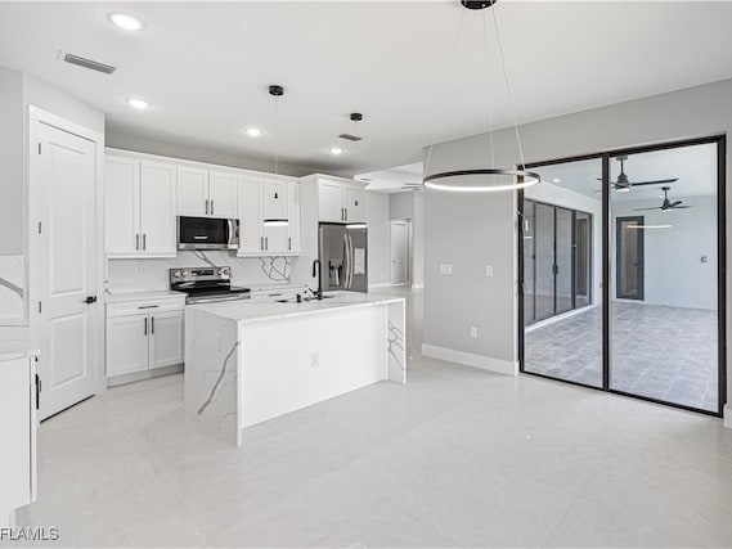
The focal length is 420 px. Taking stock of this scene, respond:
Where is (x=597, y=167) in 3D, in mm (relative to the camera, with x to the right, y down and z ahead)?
(2212, -1019, 3886)

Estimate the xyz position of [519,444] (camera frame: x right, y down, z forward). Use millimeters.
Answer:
(1056, 1168, 2823)

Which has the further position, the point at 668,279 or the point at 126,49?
the point at 668,279

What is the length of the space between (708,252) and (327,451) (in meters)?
3.40

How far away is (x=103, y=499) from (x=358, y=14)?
9.70 ft

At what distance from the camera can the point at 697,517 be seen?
2009 mm

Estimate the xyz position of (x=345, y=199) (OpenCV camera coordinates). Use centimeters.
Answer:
(-30, -110, 614)

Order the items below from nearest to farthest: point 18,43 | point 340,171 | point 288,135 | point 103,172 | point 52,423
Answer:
point 18,43, point 52,423, point 103,172, point 288,135, point 340,171

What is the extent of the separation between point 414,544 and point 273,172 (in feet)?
17.3

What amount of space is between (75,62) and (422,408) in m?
3.62

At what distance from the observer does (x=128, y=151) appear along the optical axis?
15.2 feet

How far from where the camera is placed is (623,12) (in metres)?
2.23

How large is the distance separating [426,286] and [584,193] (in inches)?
80.5

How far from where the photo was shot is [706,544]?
5.99 feet

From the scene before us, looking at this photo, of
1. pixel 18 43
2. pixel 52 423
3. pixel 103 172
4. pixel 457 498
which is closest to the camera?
pixel 457 498

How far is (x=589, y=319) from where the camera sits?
13.6ft

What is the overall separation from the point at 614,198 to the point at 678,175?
1.67 ft

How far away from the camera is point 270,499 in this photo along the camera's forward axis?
87.9 inches

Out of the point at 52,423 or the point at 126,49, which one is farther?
the point at 52,423

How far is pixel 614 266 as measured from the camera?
3821mm

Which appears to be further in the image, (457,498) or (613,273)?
(613,273)

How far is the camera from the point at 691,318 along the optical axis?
11.3 ft

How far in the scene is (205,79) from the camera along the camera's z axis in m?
3.19
